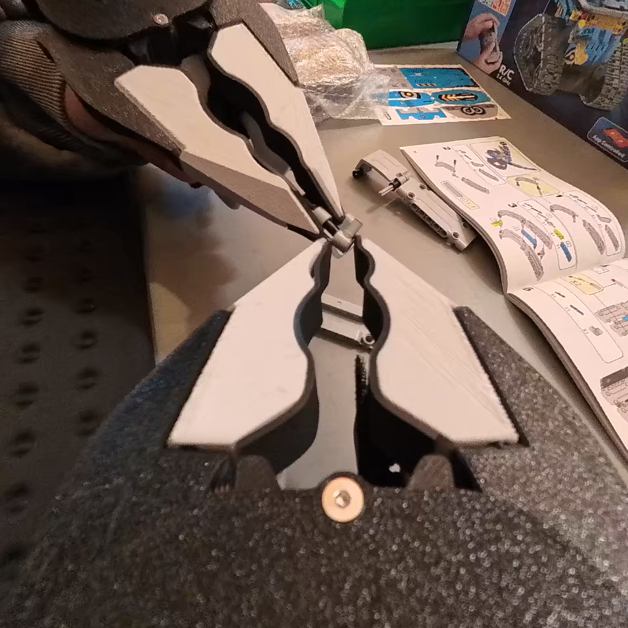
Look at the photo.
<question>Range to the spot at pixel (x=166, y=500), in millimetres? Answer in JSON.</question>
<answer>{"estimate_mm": 61}</answer>
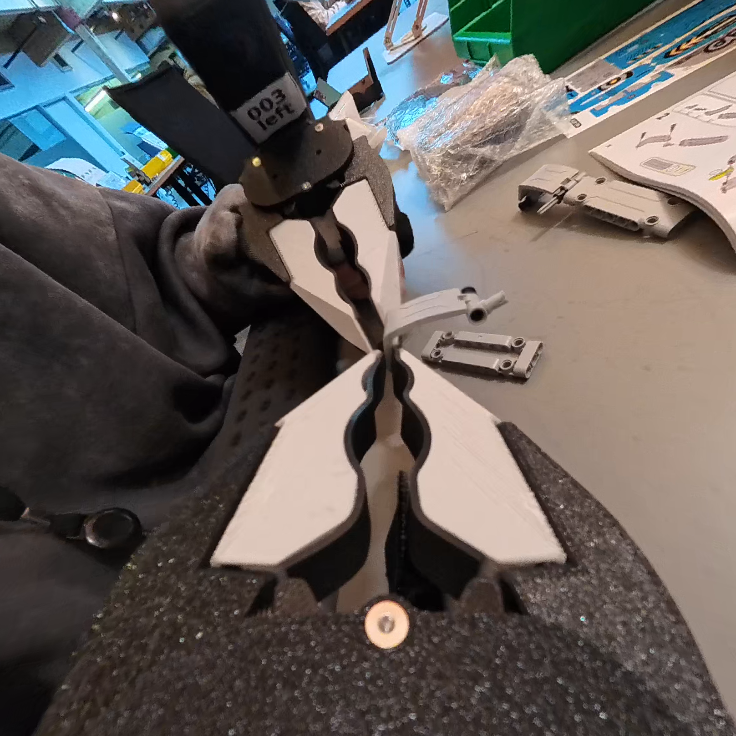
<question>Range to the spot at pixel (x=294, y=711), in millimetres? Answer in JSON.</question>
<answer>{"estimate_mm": 42}</answer>
